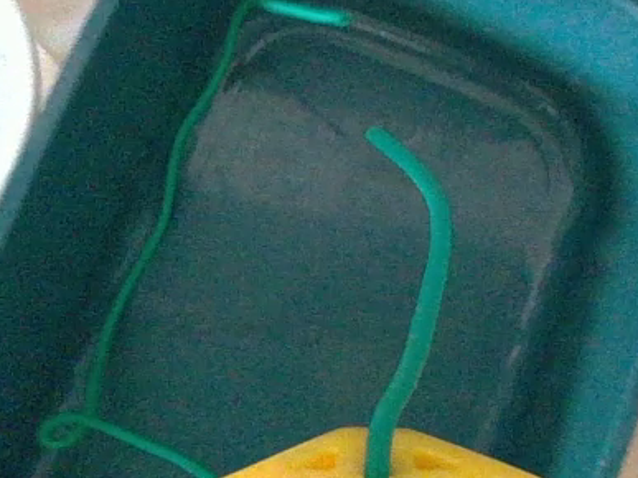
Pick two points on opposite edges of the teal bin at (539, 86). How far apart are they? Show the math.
True size ≈ 16.7 cm
Edge pixels: (4, 199), (625, 448)
Apparent size = √((625 - 4)² + (448 - 199)²) = 669 px
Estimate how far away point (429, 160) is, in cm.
22.7
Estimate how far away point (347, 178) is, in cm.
22.6
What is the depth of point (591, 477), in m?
0.16
